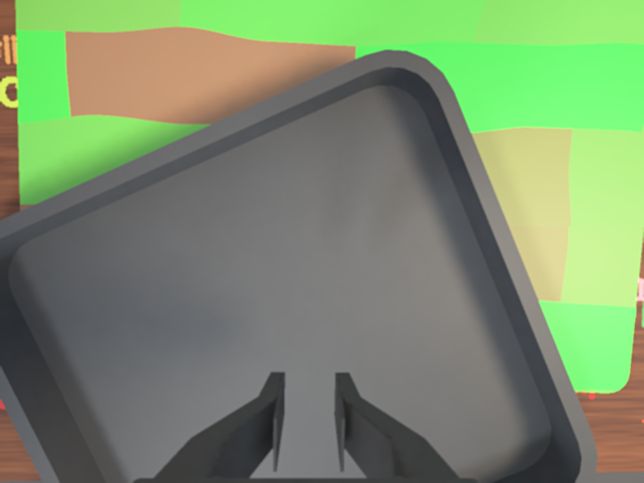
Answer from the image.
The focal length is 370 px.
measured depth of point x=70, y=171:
0.195 metres
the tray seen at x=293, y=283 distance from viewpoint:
0.195 metres
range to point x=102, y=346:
0.198 metres
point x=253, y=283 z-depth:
0.195 metres
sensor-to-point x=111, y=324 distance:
0.197 metres
